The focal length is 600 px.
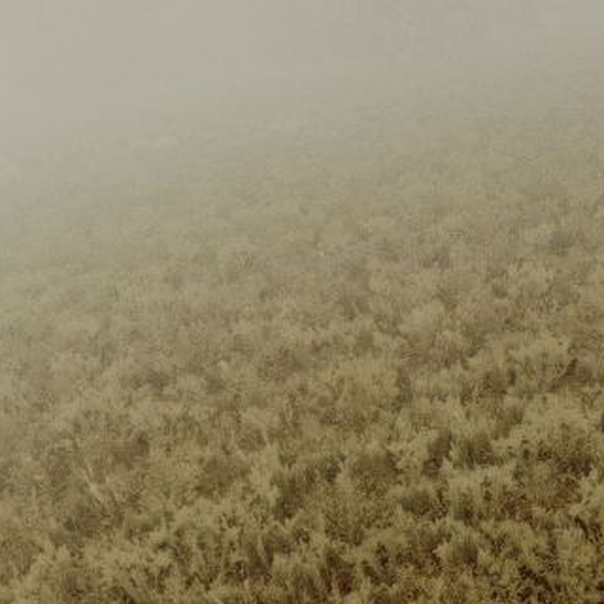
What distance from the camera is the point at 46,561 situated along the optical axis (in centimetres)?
423

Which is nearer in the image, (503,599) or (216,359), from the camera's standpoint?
(503,599)

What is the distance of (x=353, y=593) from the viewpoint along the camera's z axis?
3.83m

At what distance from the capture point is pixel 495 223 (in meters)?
9.03

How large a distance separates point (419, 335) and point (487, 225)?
3.20 metres

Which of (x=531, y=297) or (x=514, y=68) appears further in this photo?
(x=514, y=68)

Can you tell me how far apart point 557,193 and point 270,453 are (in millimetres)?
7129

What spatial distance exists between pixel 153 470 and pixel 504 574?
280 cm

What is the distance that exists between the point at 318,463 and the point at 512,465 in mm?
1604

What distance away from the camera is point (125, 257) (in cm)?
1092

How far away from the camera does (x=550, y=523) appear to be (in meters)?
4.34

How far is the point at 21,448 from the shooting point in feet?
19.5

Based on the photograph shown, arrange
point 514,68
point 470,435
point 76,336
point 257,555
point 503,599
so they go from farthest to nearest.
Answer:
point 514,68 > point 76,336 > point 470,435 > point 257,555 > point 503,599

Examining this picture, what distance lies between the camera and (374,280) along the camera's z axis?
789 centimetres

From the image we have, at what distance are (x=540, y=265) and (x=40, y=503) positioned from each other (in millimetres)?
5691

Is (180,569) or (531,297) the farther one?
(531,297)

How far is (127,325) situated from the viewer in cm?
838

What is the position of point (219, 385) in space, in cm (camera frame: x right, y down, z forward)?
(-91, 93, 690)

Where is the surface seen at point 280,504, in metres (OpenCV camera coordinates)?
(-0.16, 1.61, 4.93)

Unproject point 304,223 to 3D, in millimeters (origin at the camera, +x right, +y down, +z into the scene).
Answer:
(74, -1478, 11195)

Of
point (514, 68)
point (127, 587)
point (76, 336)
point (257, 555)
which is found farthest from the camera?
point (514, 68)
